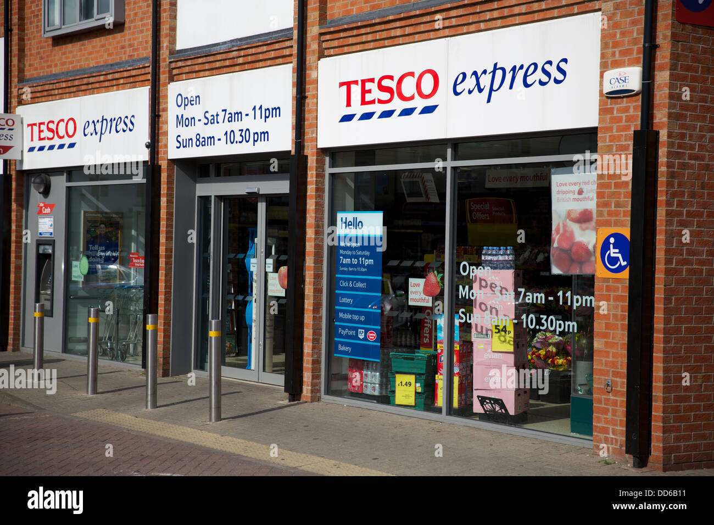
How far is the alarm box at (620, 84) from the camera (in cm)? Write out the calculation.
Edges: (602, 82), (641, 82)
Actual span ~ 35.5 cm
Span in pixels = 641 - 602 = 39 px
Focal length ~ 750 px
Depth = focal length * actual span / span in pixels = 750 * 35.5 / 39 = 682.7 cm
